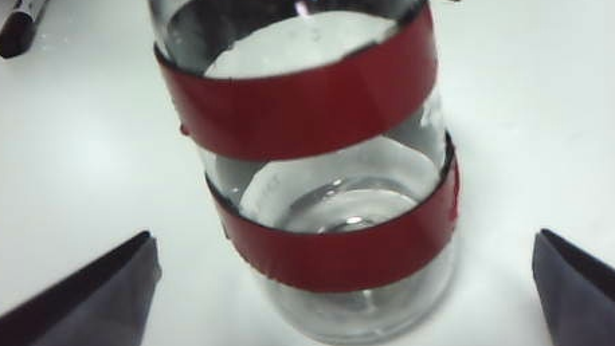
(1) A list of the two items meant to run from left to right was accidentally written right to left. Which item heads that mistaken list, the bottle at (290, 10) or the marker at (12, 40)?
Solution: The bottle
(2) Relative to the marker at (12, 40), is the camera's pointing error a leftward one?
Solution: No
(3) Under the convention that brightness falls off with distance from the lens in a depth image, which object shows up more brightly, the bottle at (290, 10) or the marker at (12, 40)?
Solution: The bottle
(4) A laser rangefinder at the camera fires one pulse that strikes both the bottle at (290, 10) and the marker at (12, 40). Does the reflection off the bottle at (290, 10) come back later?
Solution: No
